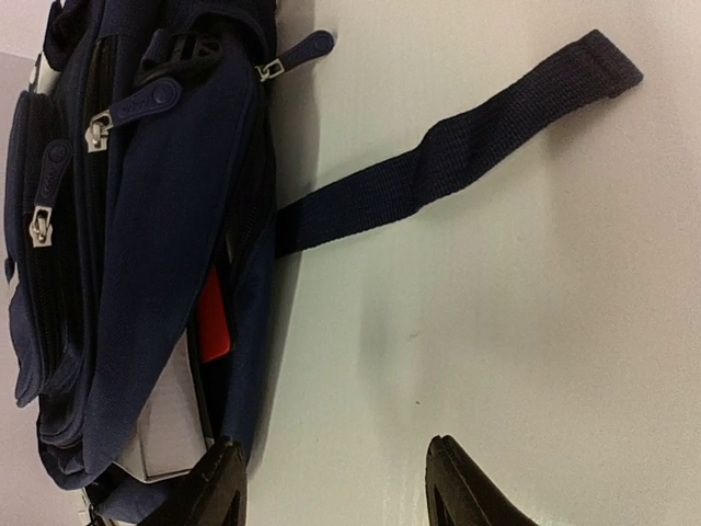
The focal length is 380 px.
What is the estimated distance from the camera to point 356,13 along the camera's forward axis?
0.552ft

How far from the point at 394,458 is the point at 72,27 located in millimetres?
261

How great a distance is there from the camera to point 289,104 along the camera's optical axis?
0.194 metres

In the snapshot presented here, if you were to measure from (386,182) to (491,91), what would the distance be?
5.3 centimetres

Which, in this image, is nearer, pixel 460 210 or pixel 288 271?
pixel 460 210

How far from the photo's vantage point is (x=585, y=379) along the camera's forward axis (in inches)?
3.67

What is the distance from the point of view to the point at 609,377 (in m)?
0.088

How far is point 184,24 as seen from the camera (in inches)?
5.46

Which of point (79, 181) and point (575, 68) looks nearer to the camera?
point (575, 68)

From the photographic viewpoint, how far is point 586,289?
0.096 meters

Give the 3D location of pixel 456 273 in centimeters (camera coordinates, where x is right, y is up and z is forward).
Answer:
(3.9, -0.3, 12.6)

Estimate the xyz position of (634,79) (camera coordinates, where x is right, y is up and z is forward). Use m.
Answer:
(0.091, 0.058, 0.084)

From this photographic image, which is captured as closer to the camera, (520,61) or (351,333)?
(520,61)

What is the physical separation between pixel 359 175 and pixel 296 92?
8.0cm

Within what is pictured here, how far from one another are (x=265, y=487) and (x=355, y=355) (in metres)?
0.105

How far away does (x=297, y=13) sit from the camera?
20.3cm

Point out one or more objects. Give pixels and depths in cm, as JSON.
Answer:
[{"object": "bag", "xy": [131, 208], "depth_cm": 12.3}, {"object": "loose navy strap", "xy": [460, 164], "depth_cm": 11.7}]

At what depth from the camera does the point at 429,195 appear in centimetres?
12.7
